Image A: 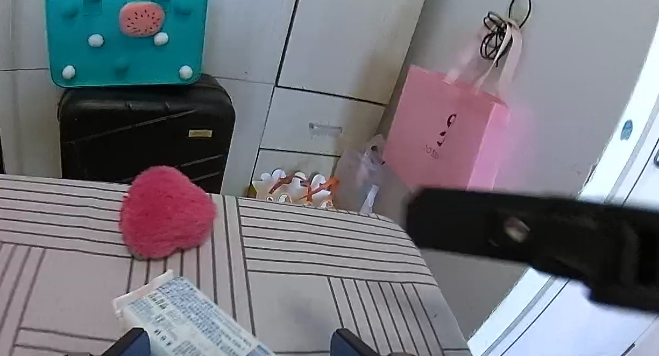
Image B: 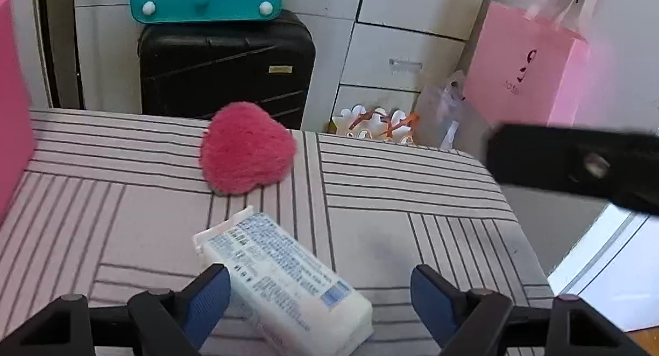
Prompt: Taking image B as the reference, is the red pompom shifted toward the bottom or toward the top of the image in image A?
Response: toward the bottom

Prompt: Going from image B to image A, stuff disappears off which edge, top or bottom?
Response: bottom

